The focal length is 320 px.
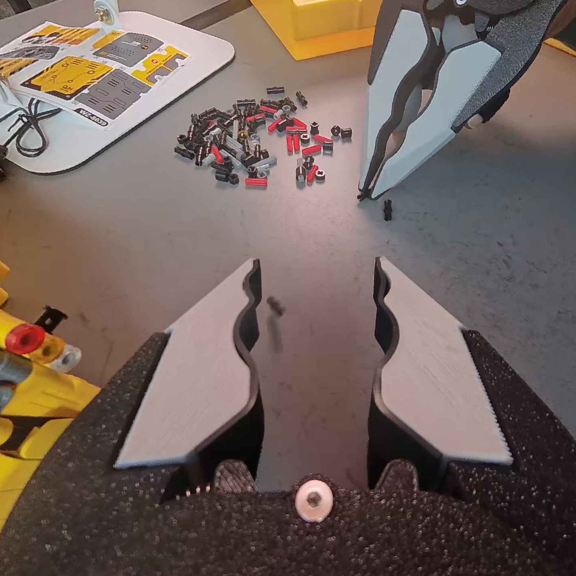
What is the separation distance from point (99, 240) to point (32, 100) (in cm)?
15.6

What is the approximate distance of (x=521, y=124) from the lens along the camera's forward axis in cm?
26.2

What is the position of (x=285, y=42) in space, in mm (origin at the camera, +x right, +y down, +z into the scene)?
(1, -243, 332)

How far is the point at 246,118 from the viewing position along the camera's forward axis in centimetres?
28.3

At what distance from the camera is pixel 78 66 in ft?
1.03

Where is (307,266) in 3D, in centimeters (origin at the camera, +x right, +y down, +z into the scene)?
(1.4, -1.3, 20.8)

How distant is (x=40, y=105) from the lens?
0.30 m

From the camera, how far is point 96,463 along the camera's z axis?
64mm

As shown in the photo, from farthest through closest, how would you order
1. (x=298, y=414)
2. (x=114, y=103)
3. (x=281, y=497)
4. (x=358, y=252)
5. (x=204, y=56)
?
(x=204, y=56) → (x=114, y=103) → (x=358, y=252) → (x=298, y=414) → (x=281, y=497)

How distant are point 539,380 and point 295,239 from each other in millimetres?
164

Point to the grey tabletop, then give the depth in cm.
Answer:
[481, 285], 19.0 cm

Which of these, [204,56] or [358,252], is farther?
[204,56]

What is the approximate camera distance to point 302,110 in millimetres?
290

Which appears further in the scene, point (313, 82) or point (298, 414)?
point (313, 82)

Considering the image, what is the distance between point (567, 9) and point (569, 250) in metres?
0.14

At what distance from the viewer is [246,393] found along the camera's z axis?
7.5 cm

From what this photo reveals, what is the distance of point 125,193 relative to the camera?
0.824 feet

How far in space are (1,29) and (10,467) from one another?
0.49 metres
